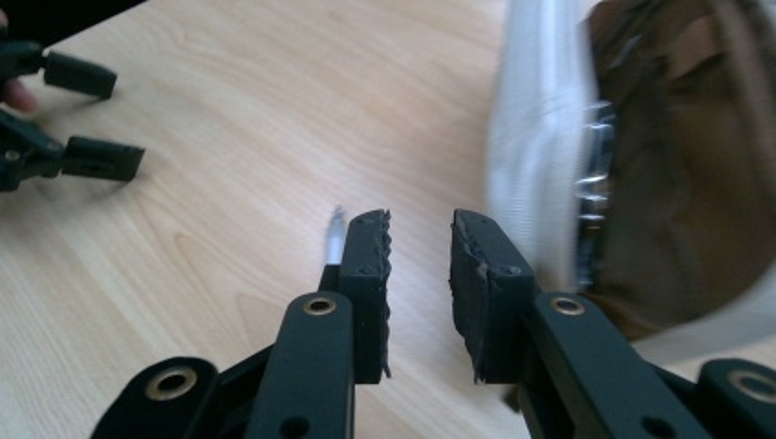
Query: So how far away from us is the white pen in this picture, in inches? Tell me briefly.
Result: The white pen lies at roughly 8.6in from the camera.
